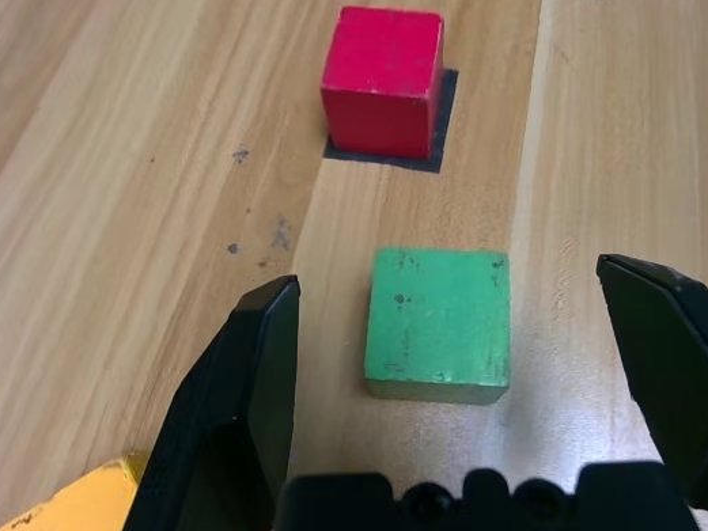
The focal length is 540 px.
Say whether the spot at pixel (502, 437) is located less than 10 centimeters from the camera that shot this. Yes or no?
no
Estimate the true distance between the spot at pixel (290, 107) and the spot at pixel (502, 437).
roughly 16.3 centimeters
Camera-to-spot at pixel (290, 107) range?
roughly 24.1 centimeters
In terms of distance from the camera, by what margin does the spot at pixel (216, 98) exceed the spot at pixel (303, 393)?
roughly 5.5 centimeters
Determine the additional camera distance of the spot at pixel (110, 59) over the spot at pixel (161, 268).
roughly 4.5 centimeters
